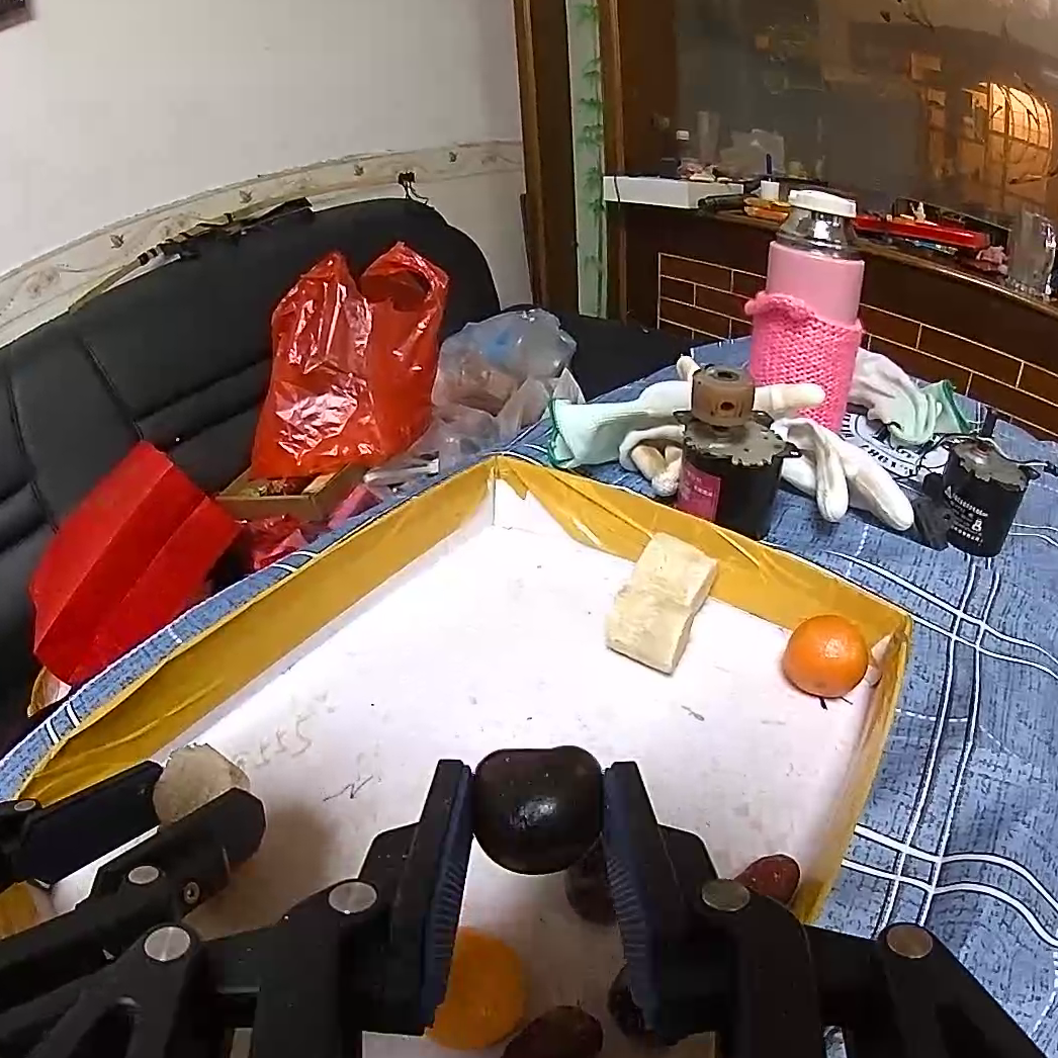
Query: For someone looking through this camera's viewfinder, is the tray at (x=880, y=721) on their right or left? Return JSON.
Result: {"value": "right"}
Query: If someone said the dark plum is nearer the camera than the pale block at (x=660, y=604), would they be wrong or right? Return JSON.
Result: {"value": "right"}
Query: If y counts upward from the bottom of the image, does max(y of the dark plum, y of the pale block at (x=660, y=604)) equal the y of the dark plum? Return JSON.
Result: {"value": "no"}
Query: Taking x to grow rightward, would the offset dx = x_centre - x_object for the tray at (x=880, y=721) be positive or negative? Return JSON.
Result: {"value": "negative"}
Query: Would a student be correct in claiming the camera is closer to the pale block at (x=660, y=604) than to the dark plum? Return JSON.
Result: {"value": "no"}
